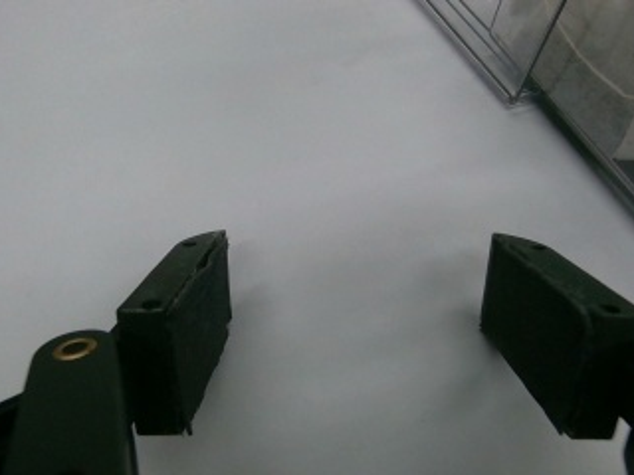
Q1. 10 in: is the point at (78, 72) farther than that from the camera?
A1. No.

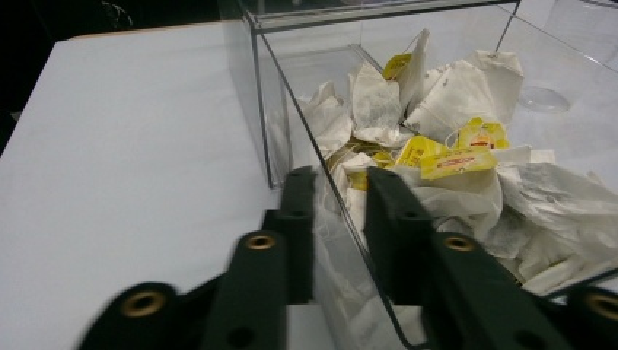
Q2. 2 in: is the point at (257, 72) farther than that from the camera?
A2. Yes.

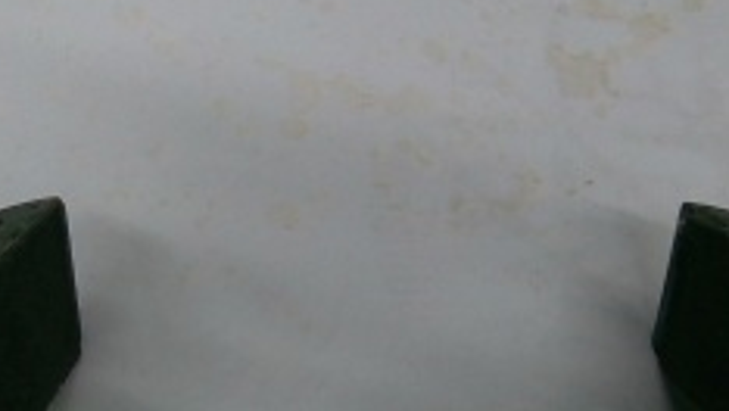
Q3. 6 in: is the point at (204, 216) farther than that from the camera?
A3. No.

